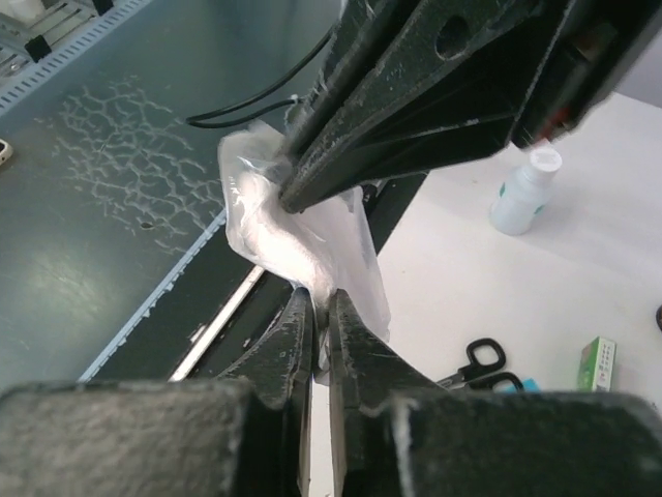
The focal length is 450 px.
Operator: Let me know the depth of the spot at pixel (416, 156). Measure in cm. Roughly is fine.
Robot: approx. 15 cm
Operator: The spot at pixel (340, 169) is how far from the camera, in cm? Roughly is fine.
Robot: approx. 14 cm
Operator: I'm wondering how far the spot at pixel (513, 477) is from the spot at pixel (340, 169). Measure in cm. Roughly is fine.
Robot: approx. 12 cm
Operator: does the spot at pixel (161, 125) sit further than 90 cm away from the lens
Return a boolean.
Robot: false
